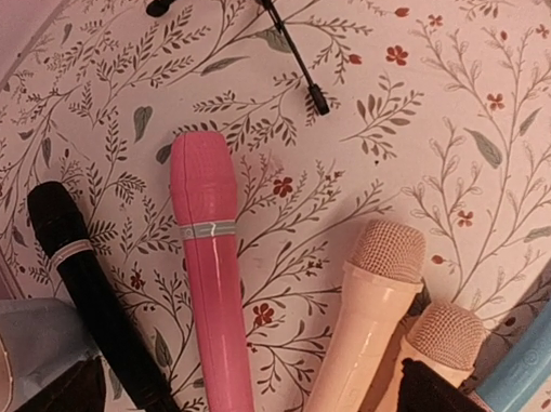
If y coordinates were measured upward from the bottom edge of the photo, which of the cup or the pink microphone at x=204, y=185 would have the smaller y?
The cup.
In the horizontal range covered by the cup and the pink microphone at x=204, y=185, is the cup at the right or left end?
Left.
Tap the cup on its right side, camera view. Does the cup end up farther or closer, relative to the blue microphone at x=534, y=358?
Farther.
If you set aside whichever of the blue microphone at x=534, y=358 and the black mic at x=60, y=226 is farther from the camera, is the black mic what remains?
No.
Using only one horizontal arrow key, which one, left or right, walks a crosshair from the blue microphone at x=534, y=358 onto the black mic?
Left.
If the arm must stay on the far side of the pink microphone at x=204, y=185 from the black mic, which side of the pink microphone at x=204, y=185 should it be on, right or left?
Right.
